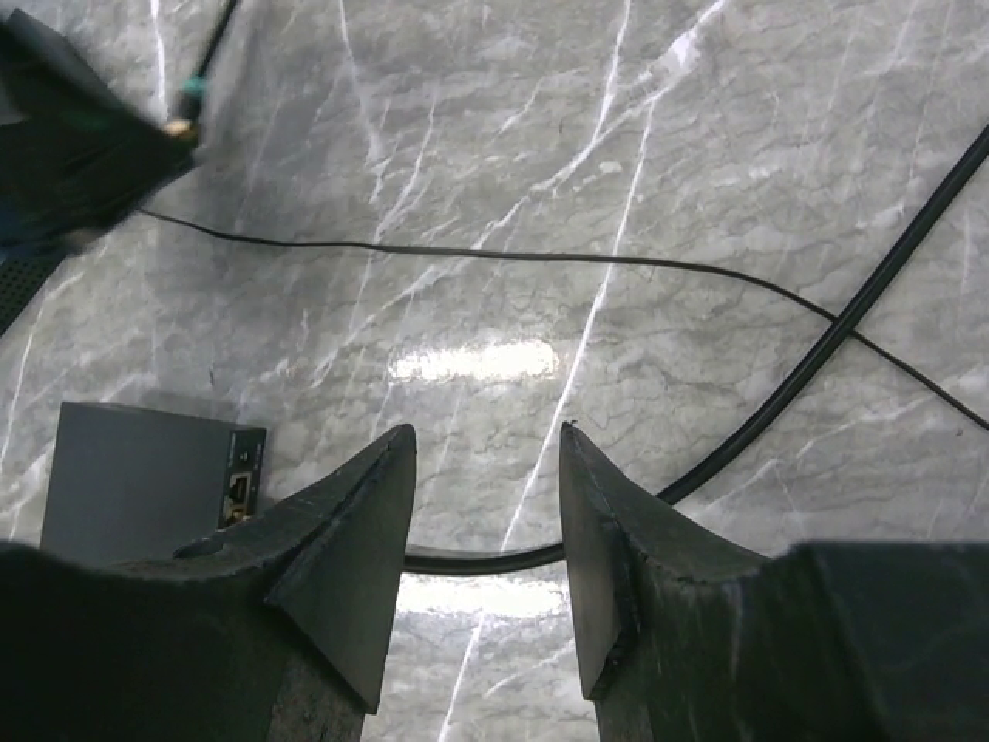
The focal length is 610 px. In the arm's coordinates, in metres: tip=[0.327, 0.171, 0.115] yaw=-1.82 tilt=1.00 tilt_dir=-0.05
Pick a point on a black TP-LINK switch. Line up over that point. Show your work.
Black TP-LINK switch: at (146, 483)
Spot straight below the gripper: (571, 436)
Offset right in the picture ~ -0.189 m
Offset up in the picture ~ -0.022 m
Picture right, in the arm's axes = (cos(yaw), sin(yaw)) = (cos(-1.82), sin(-1.82)) = (-0.247, -0.969)
Picture up, in the arm's axes = (-sin(yaw), cos(yaw)) = (0.969, -0.247)
Move = offset right * picture right + offset up * picture up = -0.189 * (-0.247, -0.969) + (-0.022) * (0.969, -0.247) = (0.025, 0.189) m
Goal = tip + move = (0.327, 0.171) + (0.025, 0.189) = (0.352, 0.360) m
Distance to move = sqrt(0.025**2 + 0.189**2) = 0.191 m
Lined up before the move (within 0.02 m)? 0.191 >= 0.02, so no
